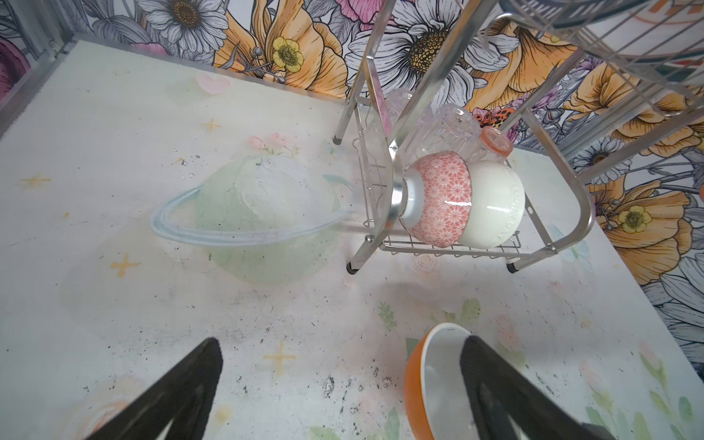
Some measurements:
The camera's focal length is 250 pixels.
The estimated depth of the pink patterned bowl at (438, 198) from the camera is 10.6 inches.
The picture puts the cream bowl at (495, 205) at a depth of 11.4 inches.
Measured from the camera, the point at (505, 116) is 25.8 inches away.
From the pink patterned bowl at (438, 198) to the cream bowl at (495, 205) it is 3.0 inches.
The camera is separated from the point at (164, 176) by 12.6 inches.
